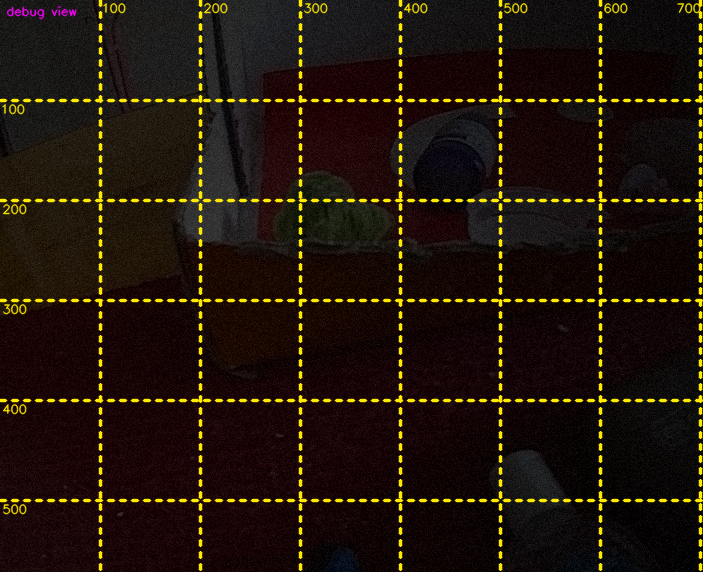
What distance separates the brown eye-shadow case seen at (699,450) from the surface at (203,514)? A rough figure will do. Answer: Roughly 127 mm
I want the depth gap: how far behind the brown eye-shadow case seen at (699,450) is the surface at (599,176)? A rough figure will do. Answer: Roughly 138 mm
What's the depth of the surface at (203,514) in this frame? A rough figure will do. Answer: Roughly 143 mm
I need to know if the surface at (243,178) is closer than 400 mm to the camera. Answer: Yes
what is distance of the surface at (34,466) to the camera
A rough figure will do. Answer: Roughly 165 mm
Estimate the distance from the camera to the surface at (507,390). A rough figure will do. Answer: Roughly 161 mm
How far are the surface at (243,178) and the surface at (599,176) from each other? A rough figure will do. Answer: Roughly 162 mm
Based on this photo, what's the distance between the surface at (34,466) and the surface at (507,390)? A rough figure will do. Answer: Roughly 154 mm
